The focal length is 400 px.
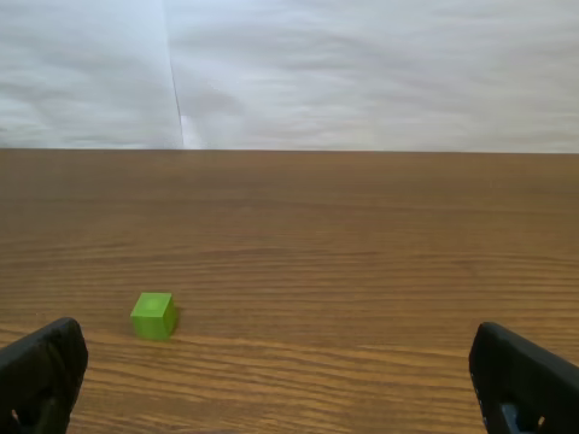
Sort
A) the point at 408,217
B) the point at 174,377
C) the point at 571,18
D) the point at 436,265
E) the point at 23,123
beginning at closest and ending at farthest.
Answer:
the point at 174,377
the point at 436,265
the point at 408,217
the point at 571,18
the point at 23,123

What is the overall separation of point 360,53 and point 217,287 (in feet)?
1.26

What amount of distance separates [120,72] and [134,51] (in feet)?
0.14

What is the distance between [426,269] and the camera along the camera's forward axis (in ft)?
1.26

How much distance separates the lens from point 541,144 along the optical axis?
1.988 ft

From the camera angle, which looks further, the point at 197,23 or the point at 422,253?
the point at 197,23

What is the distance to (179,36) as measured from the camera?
55.9 cm

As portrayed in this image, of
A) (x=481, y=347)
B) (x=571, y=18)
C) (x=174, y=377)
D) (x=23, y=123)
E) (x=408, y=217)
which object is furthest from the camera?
(x=23, y=123)

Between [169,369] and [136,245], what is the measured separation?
17.9 centimetres

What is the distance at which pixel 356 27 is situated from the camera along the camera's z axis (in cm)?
53.5

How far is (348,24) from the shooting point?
1.755 feet

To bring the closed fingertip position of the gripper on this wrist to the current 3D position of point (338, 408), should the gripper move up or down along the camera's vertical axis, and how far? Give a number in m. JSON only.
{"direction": "down", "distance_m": 0.096}

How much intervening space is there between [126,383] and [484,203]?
0.44 meters

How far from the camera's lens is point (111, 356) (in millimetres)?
299

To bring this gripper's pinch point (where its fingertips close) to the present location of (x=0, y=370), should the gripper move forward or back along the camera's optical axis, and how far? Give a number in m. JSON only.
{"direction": "back", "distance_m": 0.028}

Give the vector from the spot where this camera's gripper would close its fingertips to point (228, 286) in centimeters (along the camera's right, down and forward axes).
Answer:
(-5.4, 3.4, 27.1)

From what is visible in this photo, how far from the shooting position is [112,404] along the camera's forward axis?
0.866 ft

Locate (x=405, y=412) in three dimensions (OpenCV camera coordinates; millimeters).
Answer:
(76, 128, 259)

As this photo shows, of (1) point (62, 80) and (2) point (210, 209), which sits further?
(1) point (62, 80)

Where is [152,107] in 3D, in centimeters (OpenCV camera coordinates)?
(-21.8, -17.4, 62.2)

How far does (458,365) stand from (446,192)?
0.28 m

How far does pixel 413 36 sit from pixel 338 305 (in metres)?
0.39

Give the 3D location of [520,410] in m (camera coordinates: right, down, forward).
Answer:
(0.048, 0.040, 0.083)

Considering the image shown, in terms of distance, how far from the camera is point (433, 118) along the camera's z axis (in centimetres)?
59.8

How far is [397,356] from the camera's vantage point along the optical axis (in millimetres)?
297

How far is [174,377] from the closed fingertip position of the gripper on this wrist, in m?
0.22

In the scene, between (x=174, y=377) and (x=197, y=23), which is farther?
(x=197, y=23)
